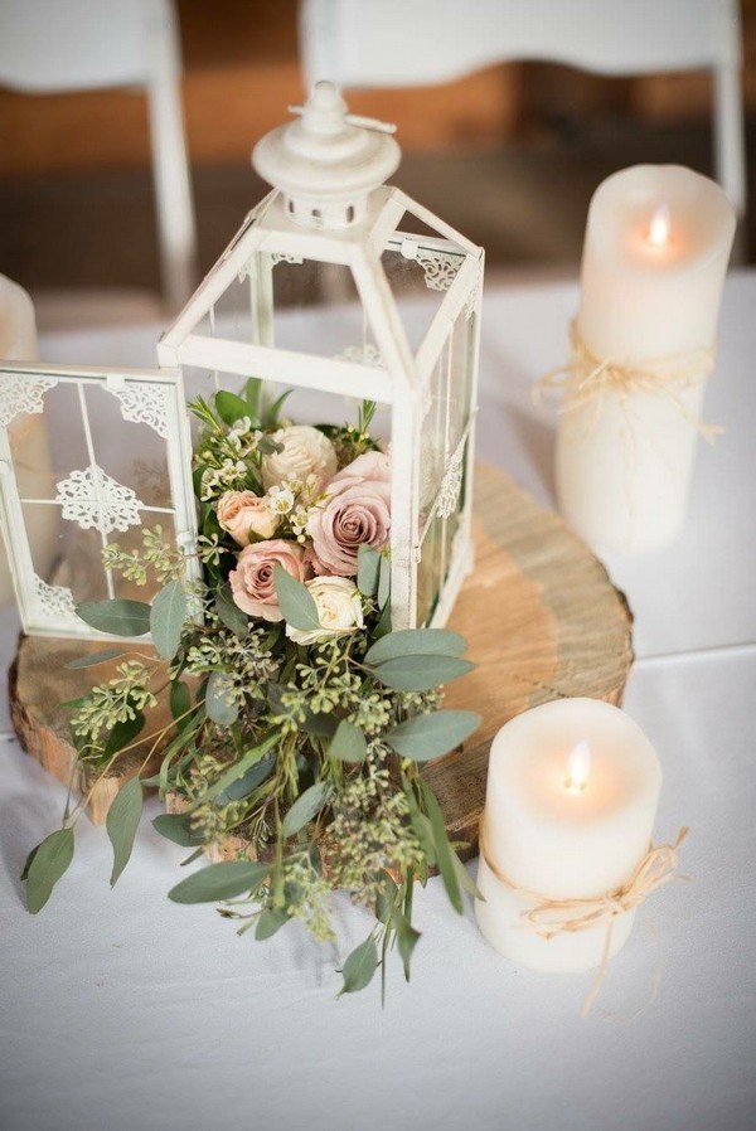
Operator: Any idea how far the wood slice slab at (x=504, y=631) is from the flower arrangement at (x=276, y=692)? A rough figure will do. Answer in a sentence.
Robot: Between the wood slice slab at (x=504, y=631) and the flower arrangement at (x=276, y=692), the distance is 7 in.
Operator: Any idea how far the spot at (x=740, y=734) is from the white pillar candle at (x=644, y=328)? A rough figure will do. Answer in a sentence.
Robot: Between the spot at (x=740, y=734) and the white pillar candle at (x=644, y=328), the distance is 9 in.
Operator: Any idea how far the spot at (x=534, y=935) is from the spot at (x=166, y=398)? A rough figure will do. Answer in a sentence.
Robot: Between the spot at (x=534, y=935) and the spot at (x=166, y=398), the distance is 12 in.
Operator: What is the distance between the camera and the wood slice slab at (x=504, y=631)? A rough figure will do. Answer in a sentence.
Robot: From where the picture was taken, the wood slice slab at (x=504, y=631) is about 42 in away.
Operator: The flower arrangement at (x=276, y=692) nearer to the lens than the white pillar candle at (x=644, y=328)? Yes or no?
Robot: Yes.
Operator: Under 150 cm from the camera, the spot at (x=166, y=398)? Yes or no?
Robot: Yes.
